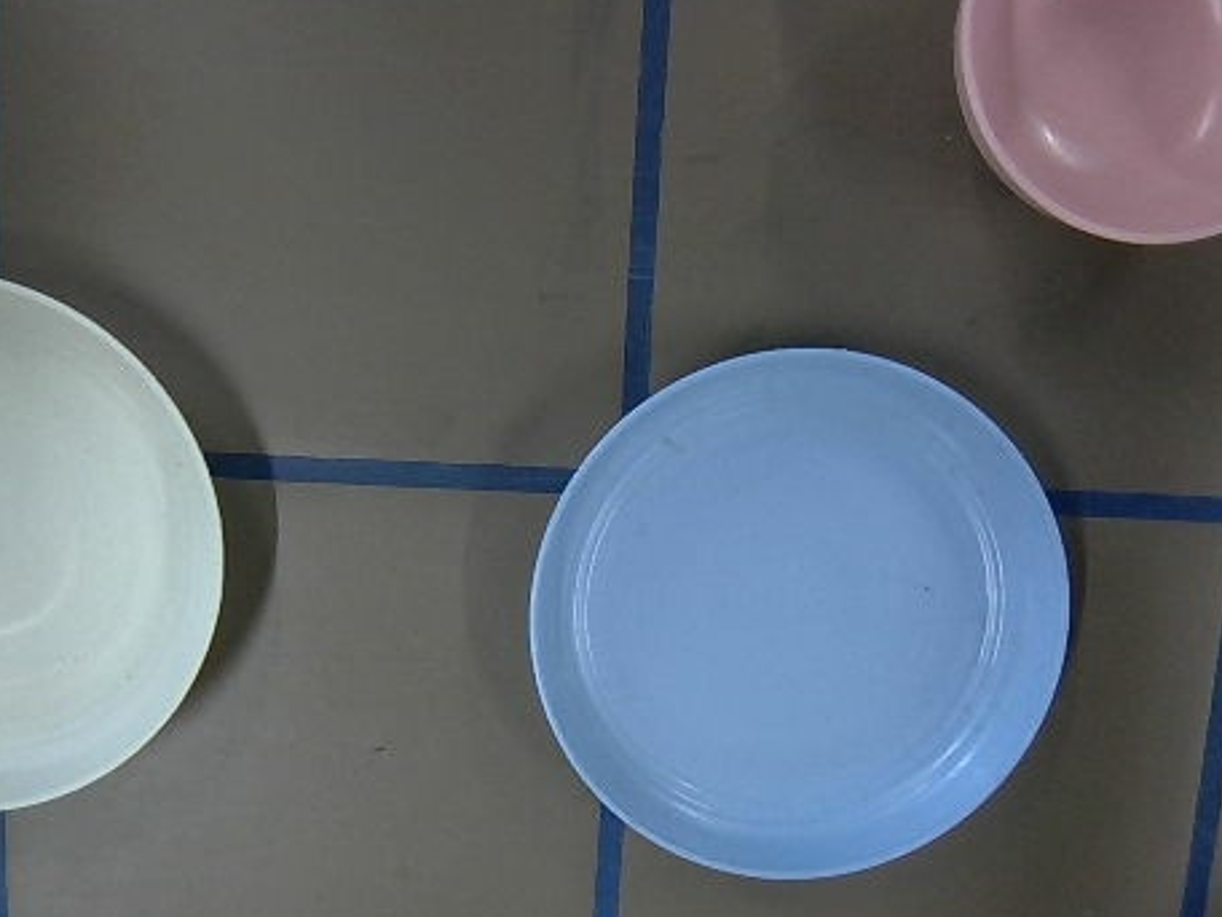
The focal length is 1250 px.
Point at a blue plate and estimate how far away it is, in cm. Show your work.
Position in the image: (802, 607)
Edges: (531, 614), (1067, 614)
Apparent size = 1067 - 531 = 536 px
Physical size: about 20.0 cm
Distance = focal length * physical size / apparent size = 1250 * 20.0 / 536 = 46.6 cm
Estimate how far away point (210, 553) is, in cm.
45.9
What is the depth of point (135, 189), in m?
0.462
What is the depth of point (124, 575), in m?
0.475
